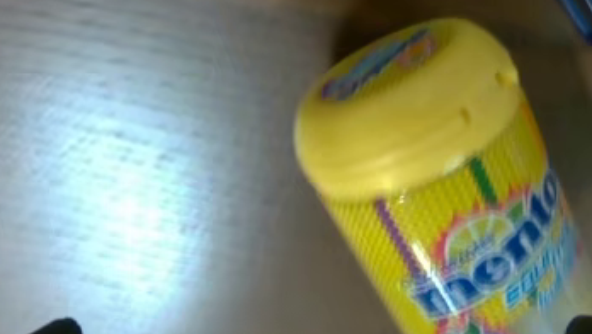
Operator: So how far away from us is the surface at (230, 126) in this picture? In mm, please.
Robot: 176 millimeters.
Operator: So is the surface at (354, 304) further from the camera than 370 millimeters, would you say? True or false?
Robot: false
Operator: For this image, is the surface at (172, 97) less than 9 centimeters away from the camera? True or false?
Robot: false
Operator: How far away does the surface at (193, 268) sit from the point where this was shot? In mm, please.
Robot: Estimated at 198 millimeters.
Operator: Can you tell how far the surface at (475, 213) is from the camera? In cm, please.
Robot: Looks like 12.4 centimeters.
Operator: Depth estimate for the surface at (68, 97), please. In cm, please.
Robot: It's 17.3 centimeters away.
